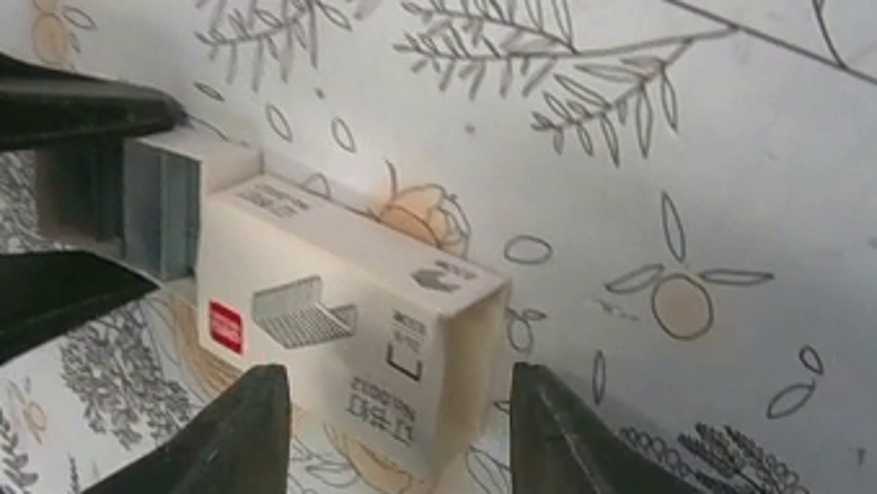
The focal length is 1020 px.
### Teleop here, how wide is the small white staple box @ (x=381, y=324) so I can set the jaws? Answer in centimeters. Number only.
3.3

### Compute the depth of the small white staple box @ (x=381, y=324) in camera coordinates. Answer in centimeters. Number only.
15.5

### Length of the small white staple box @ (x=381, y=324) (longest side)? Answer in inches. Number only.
2.2

